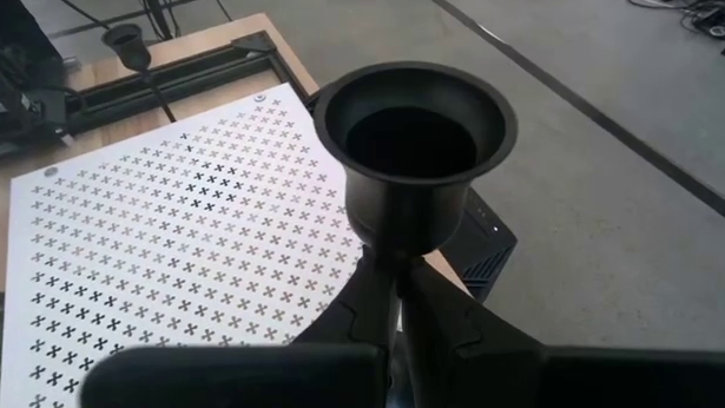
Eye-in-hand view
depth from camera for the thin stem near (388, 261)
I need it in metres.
It's 0.095 metres away.
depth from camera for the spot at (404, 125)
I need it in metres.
It's 0.100 metres away.
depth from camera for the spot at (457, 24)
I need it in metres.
It's 2.032 metres away.
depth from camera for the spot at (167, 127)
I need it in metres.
It's 0.313 metres away.
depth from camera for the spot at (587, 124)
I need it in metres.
It's 1.562 metres away.
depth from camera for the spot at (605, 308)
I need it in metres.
It's 1.126 metres away.
